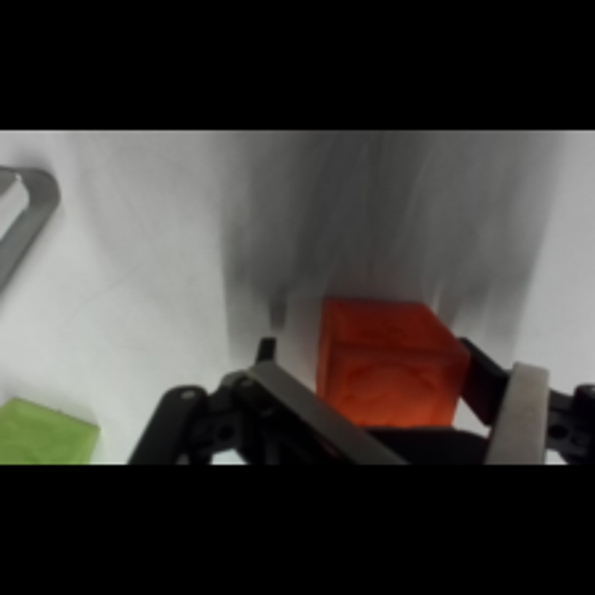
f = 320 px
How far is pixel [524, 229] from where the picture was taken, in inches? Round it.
6 in
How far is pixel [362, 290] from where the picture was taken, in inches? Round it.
6 in
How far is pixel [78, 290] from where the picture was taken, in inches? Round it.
7 in
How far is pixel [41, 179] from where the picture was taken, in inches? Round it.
6 in
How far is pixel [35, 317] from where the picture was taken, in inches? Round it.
7 in
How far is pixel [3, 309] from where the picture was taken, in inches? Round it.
7 in
